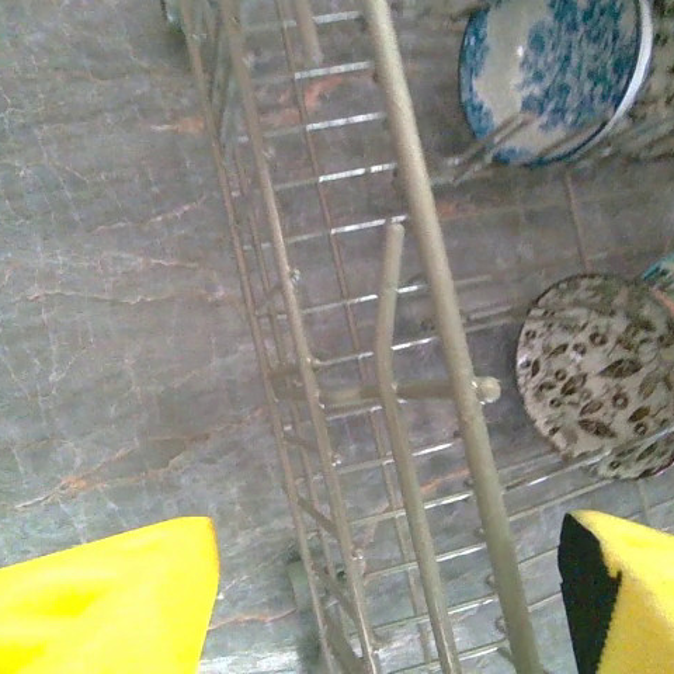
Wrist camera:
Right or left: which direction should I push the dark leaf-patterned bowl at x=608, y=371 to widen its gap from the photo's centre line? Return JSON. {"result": "right"}
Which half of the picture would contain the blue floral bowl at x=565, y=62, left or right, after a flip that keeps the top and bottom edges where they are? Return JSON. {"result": "left"}
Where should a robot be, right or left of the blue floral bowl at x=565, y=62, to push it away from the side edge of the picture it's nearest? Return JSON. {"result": "right"}
